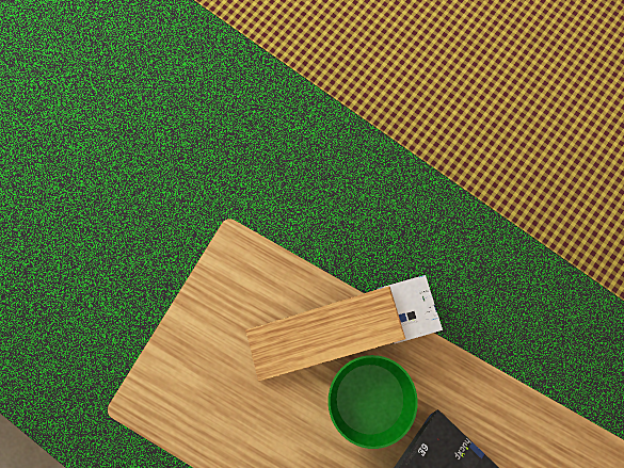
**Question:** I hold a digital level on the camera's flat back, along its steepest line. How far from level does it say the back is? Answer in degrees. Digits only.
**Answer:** 11

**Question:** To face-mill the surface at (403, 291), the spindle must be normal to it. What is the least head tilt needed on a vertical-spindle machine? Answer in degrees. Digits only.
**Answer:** 0

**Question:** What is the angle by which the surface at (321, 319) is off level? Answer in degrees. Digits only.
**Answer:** 19

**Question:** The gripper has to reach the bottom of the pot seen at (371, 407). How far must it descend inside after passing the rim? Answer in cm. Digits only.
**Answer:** 4

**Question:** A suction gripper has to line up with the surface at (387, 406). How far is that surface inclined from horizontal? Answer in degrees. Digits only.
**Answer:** 0

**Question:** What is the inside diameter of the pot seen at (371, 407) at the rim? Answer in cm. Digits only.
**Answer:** 11

